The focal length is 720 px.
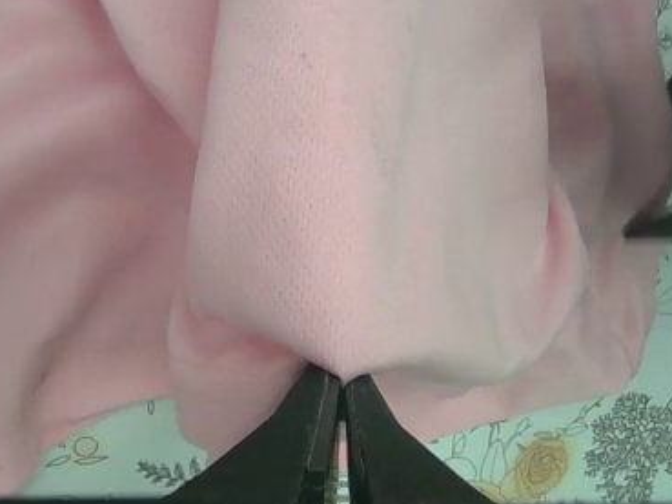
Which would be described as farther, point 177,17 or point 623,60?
point 623,60

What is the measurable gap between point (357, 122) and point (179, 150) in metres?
0.102

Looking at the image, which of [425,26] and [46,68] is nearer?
[425,26]

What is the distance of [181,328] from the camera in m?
0.157

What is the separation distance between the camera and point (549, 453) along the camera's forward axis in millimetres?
303

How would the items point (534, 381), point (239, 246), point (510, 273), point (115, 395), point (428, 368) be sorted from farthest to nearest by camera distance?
point (534, 381) → point (115, 395) → point (510, 273) → point (428, 368) → point (239, 246)

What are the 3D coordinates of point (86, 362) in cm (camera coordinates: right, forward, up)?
(-8.0, 22.9, -3.6)

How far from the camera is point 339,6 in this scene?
0.141 metres

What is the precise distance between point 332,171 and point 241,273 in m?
0.027

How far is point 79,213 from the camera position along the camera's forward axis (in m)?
0.221

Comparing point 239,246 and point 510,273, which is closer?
point 239,246

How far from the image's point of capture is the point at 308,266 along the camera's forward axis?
0.455ft

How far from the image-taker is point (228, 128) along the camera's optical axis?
13.9 centimetres

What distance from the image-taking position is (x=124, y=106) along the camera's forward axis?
22.1cm

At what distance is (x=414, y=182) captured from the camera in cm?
15.9

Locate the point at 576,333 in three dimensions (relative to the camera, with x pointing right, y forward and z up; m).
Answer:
(0.097, 0.285, -0.033)

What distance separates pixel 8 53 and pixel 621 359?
25.5cm

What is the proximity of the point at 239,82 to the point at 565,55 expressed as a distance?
15.7 centimetres

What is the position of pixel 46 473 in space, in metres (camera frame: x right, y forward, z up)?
(-0.096, 0.232, -0.073)

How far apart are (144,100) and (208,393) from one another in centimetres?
10.6

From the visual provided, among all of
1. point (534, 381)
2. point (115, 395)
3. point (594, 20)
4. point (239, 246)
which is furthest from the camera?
point (534, 381)

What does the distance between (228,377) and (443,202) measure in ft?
0.208

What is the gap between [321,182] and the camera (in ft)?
0.457
